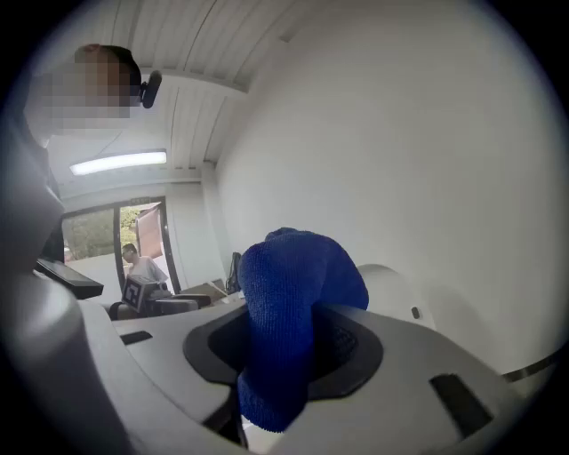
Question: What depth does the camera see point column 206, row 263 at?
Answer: 167.4 cm.

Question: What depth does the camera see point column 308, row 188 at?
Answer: 58.5 cm.

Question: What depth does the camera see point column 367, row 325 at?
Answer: 5.0 cm.

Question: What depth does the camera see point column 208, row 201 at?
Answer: 173.0 cm.

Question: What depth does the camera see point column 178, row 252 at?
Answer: 152.6 cm.

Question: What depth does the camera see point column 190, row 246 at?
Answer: 162.8 cm.

